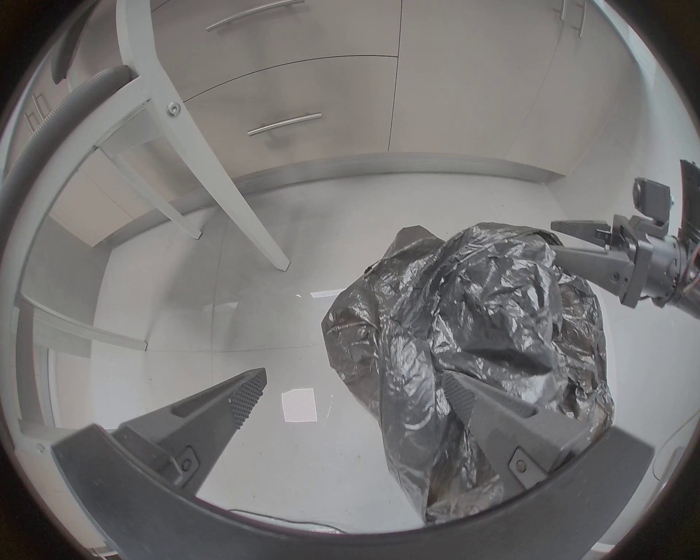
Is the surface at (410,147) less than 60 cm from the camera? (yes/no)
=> yes
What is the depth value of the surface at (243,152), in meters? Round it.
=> 0.35 m
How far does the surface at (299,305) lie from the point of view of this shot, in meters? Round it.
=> 0.39 m
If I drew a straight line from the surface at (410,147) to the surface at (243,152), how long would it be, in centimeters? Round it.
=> 40 cm
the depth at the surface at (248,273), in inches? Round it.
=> 17 in
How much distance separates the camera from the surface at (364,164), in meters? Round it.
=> 0.50 m
